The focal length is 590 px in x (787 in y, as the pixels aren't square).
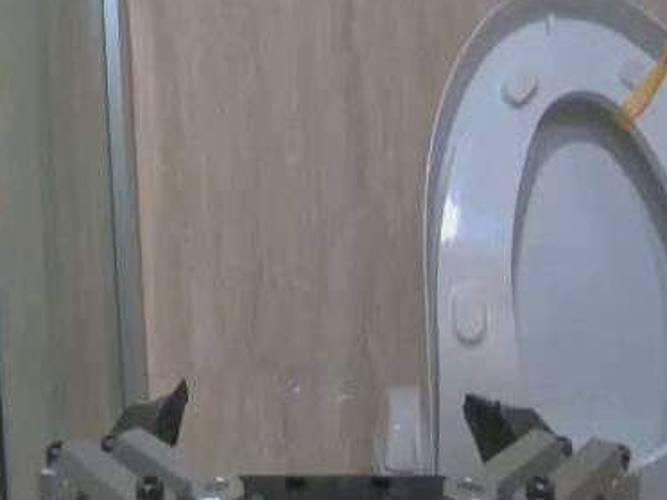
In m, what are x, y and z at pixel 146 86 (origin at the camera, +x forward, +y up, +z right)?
(0.939, 0.203, -0.312)

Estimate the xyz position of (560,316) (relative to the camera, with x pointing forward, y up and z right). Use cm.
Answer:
(66.7, -5.5, 25.4)

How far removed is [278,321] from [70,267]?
330 mm

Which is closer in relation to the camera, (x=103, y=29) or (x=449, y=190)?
(x=449, y=190)

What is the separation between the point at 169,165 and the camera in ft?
3.12

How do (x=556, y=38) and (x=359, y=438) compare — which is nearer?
(x=556, y=38)

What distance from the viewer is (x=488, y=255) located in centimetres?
61.6

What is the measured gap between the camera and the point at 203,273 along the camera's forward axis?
0.96 meters

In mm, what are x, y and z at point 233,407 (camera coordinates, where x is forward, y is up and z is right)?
(970, -197, -169)

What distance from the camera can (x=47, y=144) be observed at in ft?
2.57

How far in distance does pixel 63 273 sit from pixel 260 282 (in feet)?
1.00

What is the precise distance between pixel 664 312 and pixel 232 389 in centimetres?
63.2

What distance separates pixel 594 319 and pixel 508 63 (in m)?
0.24

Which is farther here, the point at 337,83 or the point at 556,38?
the point at 337,83

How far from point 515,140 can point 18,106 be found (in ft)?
2.02

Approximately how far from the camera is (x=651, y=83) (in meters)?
0.65

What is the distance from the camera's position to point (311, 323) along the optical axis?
3.170 ft

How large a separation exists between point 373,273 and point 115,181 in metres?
0.44

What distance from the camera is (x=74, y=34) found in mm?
866

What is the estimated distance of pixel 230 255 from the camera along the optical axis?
961mm

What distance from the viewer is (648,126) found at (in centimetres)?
64.4
